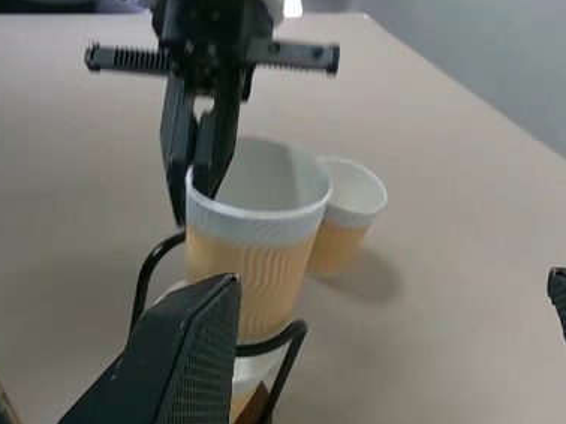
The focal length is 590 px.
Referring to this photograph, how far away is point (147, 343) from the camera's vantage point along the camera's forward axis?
76 millimetres

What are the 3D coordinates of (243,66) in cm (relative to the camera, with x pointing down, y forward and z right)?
(-7.4, 30.8, -2.0)

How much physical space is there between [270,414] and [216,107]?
7.32 inches

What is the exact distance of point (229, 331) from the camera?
0.100m

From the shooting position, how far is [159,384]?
0.069 m

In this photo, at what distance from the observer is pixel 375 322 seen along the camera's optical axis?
47.0 cm

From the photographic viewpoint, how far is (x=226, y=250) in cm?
28.6

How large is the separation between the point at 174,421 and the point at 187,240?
0.240m

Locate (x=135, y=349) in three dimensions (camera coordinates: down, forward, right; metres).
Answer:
(0.017, 0.076, -0.018)

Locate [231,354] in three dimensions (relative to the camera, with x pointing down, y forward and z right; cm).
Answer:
(2.3, 9.9, -0.9)

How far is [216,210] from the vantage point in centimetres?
27.5

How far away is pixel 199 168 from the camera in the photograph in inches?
11.97

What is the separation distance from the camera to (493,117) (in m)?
0.848

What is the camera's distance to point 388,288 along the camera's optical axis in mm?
505
